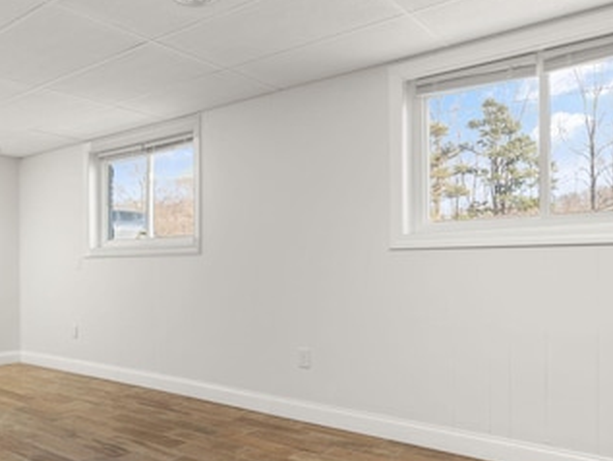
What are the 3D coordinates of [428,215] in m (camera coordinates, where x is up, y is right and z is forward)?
(0.08, 0.75, 3.50)

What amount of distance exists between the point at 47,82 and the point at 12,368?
3.25 meters

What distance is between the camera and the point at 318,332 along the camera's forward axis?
12.3 ft

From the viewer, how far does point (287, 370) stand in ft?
12.6

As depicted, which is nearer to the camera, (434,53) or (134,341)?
(434,53)

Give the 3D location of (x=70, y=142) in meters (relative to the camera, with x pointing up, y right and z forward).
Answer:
(0.88, -2.39, 5.39)

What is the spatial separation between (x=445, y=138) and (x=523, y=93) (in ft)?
1.56

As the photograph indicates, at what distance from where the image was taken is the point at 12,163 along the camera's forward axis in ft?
19.5

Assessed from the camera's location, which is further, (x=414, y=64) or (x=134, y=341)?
(x=134, y=341)

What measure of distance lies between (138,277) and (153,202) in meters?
0.73

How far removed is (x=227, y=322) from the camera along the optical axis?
13.8 feet

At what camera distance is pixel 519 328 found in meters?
3.03

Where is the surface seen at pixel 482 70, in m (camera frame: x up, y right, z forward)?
(0.91, 1.00, 3.34)

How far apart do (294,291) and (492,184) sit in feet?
4.81

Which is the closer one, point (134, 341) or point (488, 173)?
point (488, 173)

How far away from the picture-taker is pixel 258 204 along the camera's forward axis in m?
4.13

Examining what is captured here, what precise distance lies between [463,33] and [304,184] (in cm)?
135

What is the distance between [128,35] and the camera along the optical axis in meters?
3.04

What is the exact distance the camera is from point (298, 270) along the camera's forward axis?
388 centimetres

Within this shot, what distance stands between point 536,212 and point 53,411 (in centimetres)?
349

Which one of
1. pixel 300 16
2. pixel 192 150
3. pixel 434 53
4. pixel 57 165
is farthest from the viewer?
pixel 57 165

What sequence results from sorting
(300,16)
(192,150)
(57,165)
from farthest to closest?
(57,165) → (192,150) → (300,16)

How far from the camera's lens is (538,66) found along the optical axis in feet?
10.4
